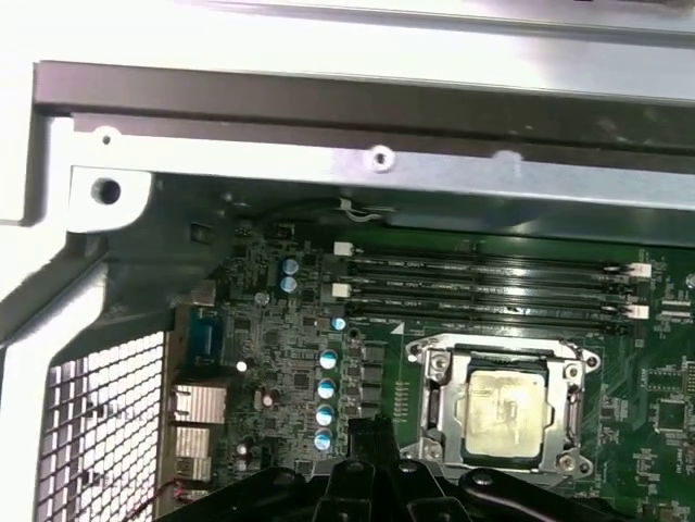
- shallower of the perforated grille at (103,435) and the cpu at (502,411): the perforated grille
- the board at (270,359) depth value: 225 mm
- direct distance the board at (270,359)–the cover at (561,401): 151 mm
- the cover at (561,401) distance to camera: 219 mm
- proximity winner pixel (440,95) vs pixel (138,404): pixel (440,95)
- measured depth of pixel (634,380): 226 mm
